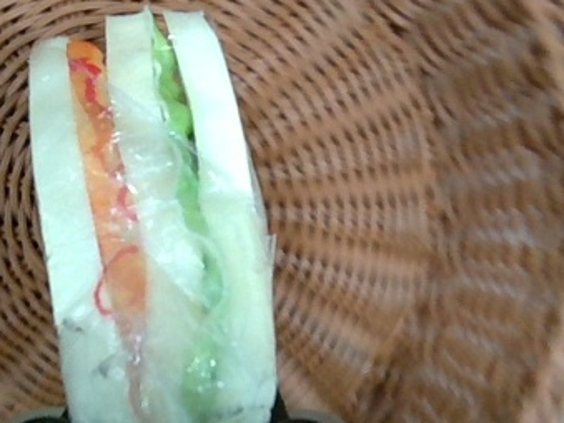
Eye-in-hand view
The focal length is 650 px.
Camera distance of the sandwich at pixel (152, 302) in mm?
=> 127
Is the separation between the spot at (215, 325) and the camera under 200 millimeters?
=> Yes
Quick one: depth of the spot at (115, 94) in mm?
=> 136
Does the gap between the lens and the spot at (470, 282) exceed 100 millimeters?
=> Yes
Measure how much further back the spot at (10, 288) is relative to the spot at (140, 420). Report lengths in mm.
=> 102
